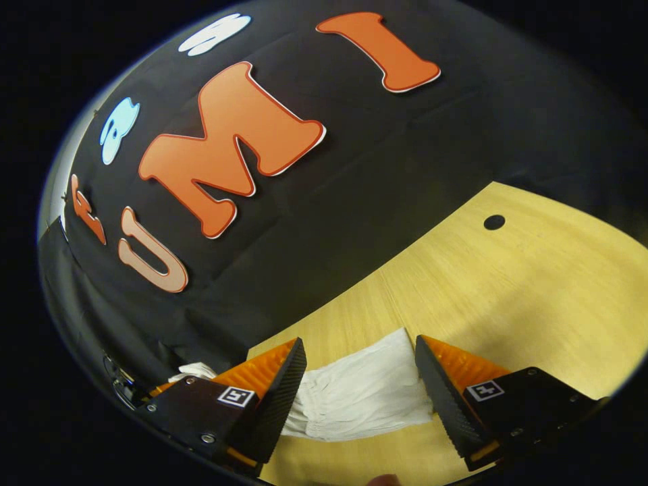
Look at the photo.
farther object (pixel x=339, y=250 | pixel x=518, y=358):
Pixel x=339, y=250
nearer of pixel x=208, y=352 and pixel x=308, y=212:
Pixel x=308, y=212
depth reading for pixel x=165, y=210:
47.9 cm
